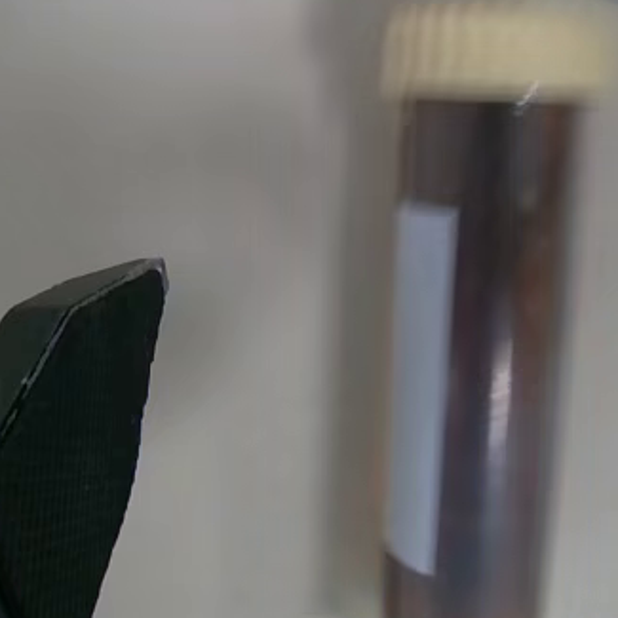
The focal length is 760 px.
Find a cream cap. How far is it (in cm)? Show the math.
Location: (459, 50)
Edge pixels: (385, 49), (613, 53)
Size in pixels = √((613 − 385)² + (53 − 49)²) = 228 px
Real size ≈ 3.4 cm
Depth = focal length × real size ÷ size in pixels = 760 × 3.4 ÷ 228 = 11.3 cm
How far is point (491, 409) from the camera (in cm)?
11.5
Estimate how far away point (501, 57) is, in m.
0.105
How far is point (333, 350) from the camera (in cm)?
13.7
